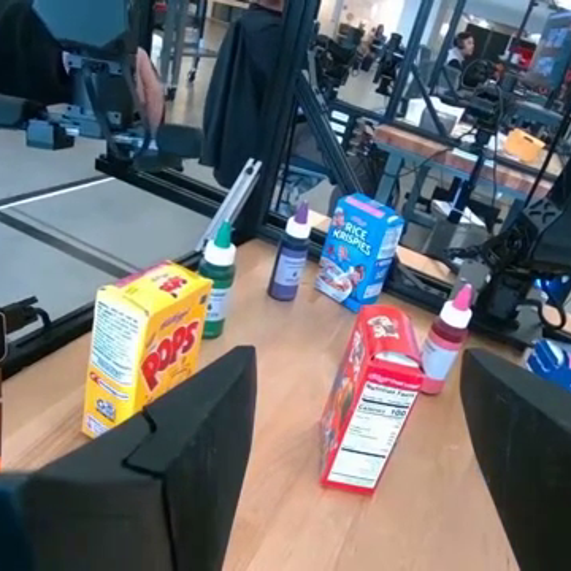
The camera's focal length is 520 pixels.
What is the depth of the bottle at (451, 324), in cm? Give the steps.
True size ≈ 11.6 cm
Opposite edges: (422, 389), (470, 284)
Apparent size = √((470 - 422)² + (389 - 284)²) = 115 px
Distance = focal length · true size / apparent size = 520 · 11.6 / 115 = 52.5 cm
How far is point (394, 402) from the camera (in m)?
0.344
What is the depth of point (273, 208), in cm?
76.6
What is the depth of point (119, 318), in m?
0.316
